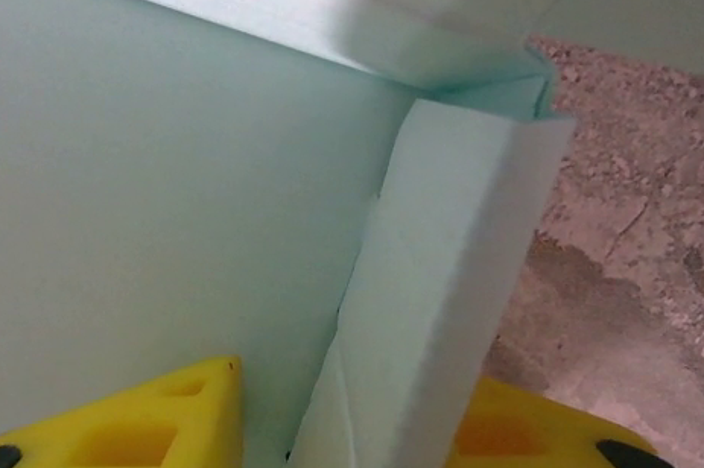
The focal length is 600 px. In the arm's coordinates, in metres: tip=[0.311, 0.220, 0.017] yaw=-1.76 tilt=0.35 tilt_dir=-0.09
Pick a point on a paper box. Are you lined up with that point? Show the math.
Paper box: at (41, 172)
Spot straight below the gripper: (308, 381)
Offset right in the image: about -0.040 m
Offset up in the image: about 0.034 m
Image right, in the arm's axes = (cos(yaw), sin(yaw)) = (cos(-1.76), sin(-1.76)) = (-0.188, -0.982)
Image up, in the arm's axes = (-sin(yaw), cos(yaw)) = (0.982, -0.188)
Move = offset right * image right + offset up * image up = -0.040 * (-0.188, -0.982) + 0.034 * (0.982, -0.188) = (0.041, 0.033) m
New position = tip + move = (0.311, 0.220) + (0.041, 0.033) = (0.352, 0.253) m
Distance to move = sqrt(0.041^2 + 0.033^2) = 0.053 m
Lined up (within 0.02 m)? 0.053 >= 0.02, so no
